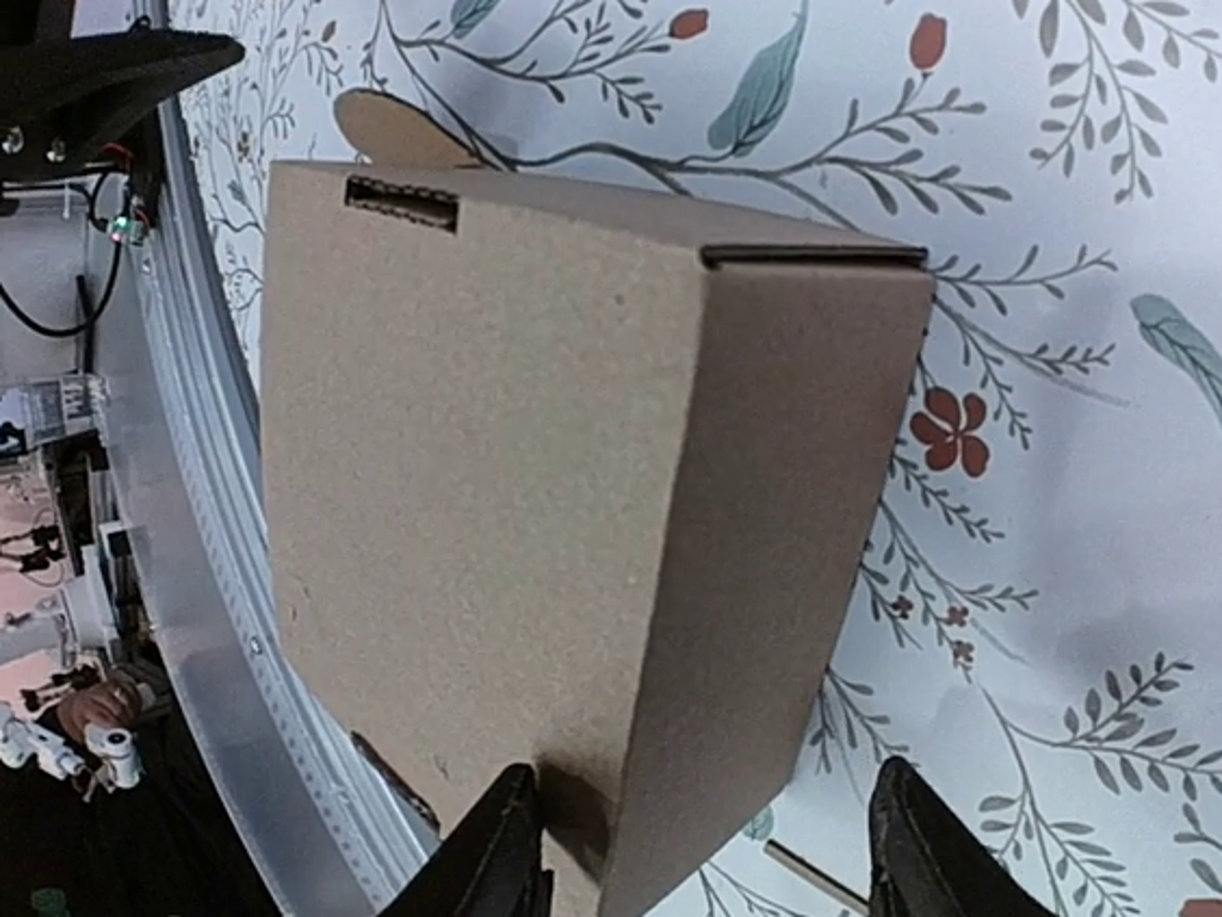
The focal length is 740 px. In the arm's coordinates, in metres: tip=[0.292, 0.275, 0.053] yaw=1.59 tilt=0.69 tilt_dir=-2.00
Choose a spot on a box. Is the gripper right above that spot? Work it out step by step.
Box: pixel (579, 421)
Going straight down, the gripper lands at: (759, 751)
Gap right in the picture ≈ -0.005 m
Gap up in the picture ≈ 0.055 m
Picture right, in the arm's axes = (cos(yaw), sin(yaw)) = (cos(1.59), sin(1.59)) = (-0.019, 1.000)
Picture up, in the arm's axes = (-sin(yaw), cos(yaw)) = (-1.000, -0.019)
Move = gap right × picture right + gap up × picture up = -0.005 × (-0.019, 1.000) + 0.055 × (-1.000, -0.019) = (-0.055, -0.006) m
Target = tip + move = (0.292, 0.275) + (-0.055, -0.006) = (0.237, 0.269) m
Distance to move = √((-0.055)² + (-0.006)²) = 0.055 m
Lined up (within 0.02 m)? 0.055 ≥ 0.02, so no
